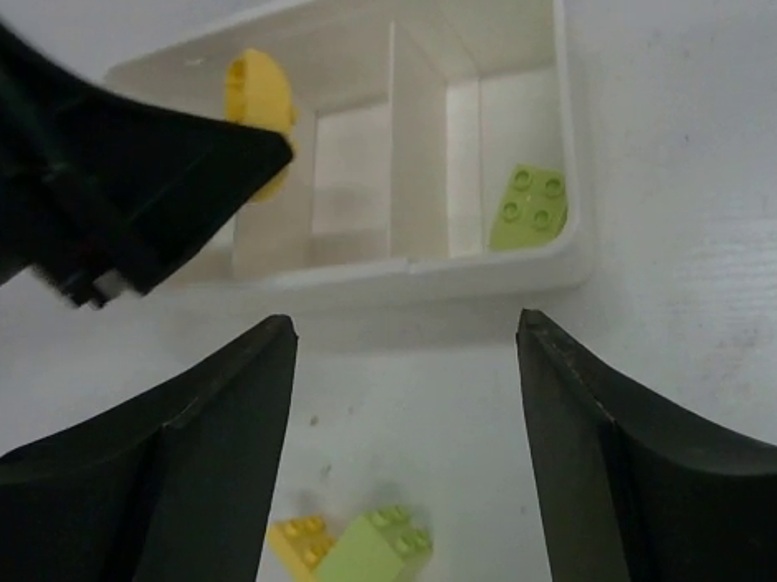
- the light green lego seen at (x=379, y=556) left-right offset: 1.6cm to the left.
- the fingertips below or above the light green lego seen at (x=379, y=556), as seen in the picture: Above.
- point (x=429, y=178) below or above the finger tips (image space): Above.
